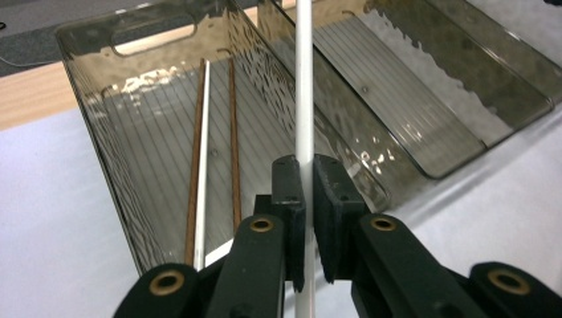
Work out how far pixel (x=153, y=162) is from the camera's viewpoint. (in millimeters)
266 mm
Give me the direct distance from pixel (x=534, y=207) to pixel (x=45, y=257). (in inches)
17.3 in
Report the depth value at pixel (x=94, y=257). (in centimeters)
22.5 cm
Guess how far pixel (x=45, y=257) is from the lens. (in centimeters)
22.3 cm
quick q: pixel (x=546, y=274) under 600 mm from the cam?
yes
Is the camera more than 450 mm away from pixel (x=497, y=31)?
no
